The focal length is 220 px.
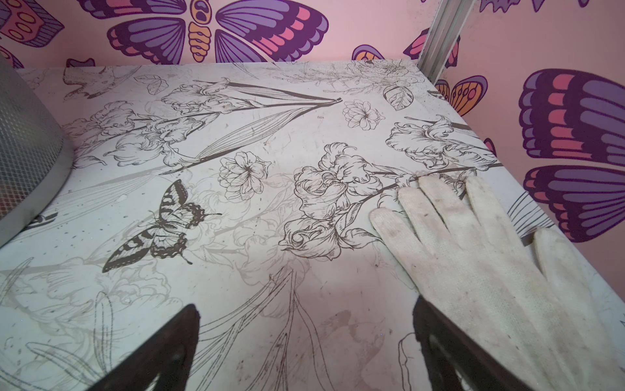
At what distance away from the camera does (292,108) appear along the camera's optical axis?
0.995 feet

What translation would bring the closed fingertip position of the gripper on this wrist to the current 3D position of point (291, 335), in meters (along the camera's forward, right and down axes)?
(0.054, -0.011, 0.040)

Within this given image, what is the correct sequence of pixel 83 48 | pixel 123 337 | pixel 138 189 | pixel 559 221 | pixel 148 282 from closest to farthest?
1. pixel 123 337
2. pixel 148 282
3. pixel 138 189
4. pixel 559 221
5. pixel 83 48

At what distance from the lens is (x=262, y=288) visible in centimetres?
16.6

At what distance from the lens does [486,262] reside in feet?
0.587

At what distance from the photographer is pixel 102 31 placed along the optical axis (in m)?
0.332

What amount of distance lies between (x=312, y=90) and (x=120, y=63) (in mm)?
320

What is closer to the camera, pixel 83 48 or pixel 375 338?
pixel 375 338

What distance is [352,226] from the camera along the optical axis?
0.655 ft

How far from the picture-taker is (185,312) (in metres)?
0.087

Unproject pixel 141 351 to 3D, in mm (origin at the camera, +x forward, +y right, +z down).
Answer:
(69, -52, 47)

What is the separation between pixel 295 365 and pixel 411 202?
0.529 feet

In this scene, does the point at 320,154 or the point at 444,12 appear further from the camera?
the point at 444,12

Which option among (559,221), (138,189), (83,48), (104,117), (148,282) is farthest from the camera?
(83,48)

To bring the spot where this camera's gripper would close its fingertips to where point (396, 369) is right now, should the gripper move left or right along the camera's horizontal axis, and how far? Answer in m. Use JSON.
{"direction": "right", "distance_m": 0.057}

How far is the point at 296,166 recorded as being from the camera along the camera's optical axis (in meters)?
0.240

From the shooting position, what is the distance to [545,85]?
9.82 inches

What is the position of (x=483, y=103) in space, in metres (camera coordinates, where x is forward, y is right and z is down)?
(0.327, 0.264, -0.122)

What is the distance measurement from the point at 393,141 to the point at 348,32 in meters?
0.218

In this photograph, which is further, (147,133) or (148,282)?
(147,133)

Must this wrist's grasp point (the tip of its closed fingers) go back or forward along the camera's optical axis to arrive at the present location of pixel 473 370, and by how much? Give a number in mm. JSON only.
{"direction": "back", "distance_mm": 31}

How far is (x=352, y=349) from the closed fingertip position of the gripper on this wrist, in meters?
0.075

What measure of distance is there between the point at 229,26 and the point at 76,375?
1.332 ft

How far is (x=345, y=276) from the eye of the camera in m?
0.173

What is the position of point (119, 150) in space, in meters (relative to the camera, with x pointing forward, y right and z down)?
(0.246, -0.210, -0.043)

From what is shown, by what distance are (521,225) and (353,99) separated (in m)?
0.236

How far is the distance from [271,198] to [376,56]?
34.1cm
